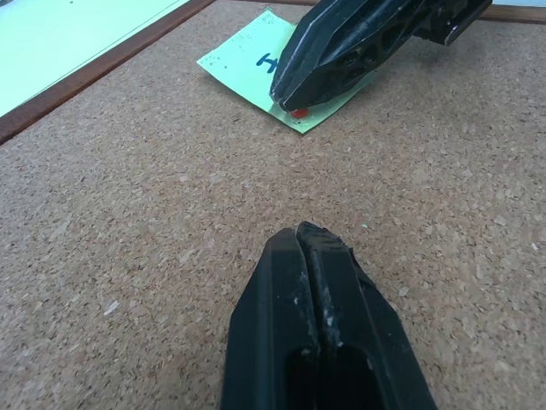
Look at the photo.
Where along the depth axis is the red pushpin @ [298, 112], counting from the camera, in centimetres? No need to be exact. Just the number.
15
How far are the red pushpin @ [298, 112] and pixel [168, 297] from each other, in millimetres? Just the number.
95
